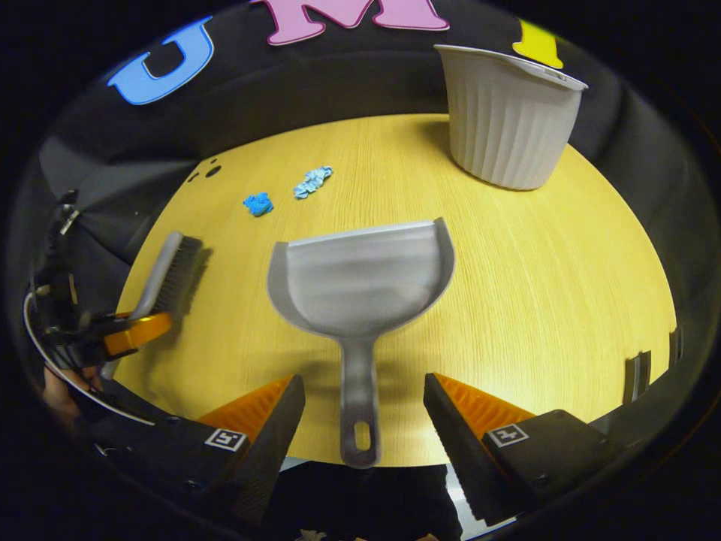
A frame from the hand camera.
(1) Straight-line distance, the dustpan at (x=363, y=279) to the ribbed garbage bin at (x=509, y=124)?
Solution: Approximately 0.296 meters.
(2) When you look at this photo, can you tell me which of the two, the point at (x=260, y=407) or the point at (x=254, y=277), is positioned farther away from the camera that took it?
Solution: The point at (x=254, y=277) lies farther out.
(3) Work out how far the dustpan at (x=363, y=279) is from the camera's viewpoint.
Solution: About 0.264 meters.
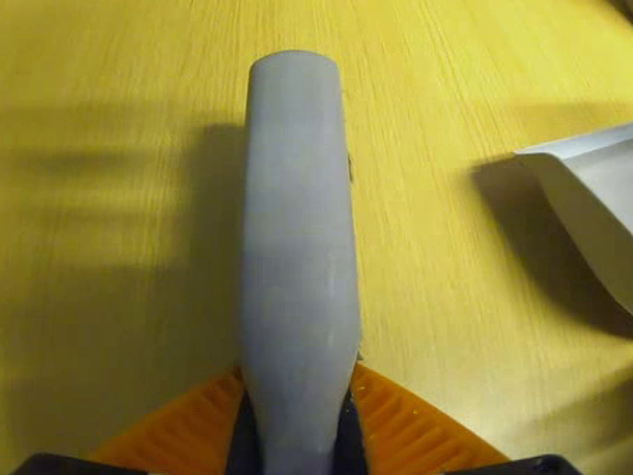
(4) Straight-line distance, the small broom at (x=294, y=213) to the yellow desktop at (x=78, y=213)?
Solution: Approximately 0.132 meters.
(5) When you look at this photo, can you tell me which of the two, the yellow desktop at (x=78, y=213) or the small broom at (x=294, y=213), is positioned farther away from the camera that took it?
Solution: The yellow desktop lies farther out.
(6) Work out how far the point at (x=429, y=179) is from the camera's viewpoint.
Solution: About 0.223 meters.
